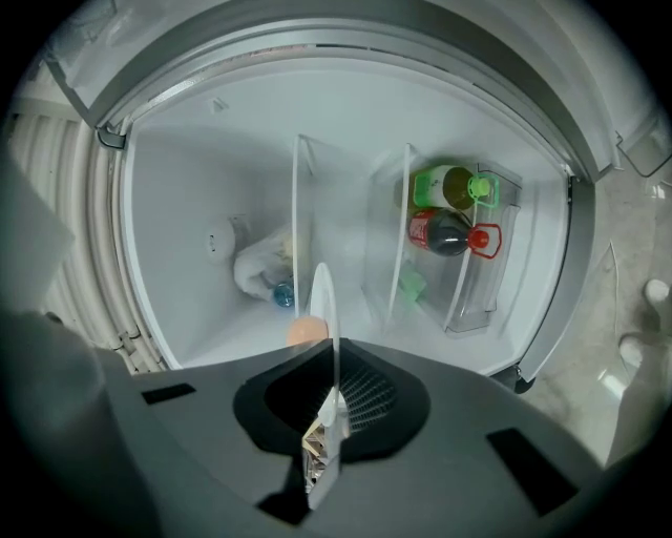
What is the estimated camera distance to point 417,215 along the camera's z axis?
13.79 inches

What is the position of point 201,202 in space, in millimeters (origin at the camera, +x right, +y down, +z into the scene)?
(-280, -131, 257)

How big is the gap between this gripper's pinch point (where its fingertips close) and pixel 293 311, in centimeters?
34.4

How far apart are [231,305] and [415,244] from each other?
513 mm

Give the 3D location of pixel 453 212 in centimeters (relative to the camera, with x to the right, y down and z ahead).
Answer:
(22.8, -10.3, 26.2)

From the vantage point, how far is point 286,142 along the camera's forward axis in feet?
0.83

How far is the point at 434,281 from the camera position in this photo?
0.56m

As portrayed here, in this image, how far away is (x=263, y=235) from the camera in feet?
1.66

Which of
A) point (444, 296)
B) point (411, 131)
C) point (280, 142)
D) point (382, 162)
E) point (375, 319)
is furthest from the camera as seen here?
point (444, 296)

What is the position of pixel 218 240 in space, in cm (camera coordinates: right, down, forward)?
(-27.4, -6.0, 32.0)

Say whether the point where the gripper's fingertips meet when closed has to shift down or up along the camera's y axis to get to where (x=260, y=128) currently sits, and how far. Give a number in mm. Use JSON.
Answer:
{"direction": "up", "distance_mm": 275}

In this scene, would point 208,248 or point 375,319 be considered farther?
point 375,319

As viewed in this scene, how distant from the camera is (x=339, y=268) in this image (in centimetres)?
58.3

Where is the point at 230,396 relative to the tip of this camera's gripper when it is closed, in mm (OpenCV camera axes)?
(-31, -6, -65)

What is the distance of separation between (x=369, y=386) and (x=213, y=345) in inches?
14.32

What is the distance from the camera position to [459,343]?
0.30m

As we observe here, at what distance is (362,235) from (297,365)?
0.52 meters

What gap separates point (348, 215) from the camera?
0.53 metres

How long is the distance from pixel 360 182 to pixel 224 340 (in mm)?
592

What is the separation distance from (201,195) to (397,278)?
1.438 ft

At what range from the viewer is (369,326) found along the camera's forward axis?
379mm

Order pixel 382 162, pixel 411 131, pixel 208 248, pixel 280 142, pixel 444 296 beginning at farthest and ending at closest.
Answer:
pixel 444 296 > pixel 382 162 > pixel 208 248 > pixel 280 142 > pixel 411 131

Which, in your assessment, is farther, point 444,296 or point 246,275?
point 444,296

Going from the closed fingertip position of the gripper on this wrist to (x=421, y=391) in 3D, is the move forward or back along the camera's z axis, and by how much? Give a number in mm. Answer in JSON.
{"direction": "back", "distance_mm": 60}

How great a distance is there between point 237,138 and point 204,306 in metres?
0.34

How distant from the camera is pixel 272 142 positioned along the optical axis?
247 mm

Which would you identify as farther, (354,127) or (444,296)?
(444,296)
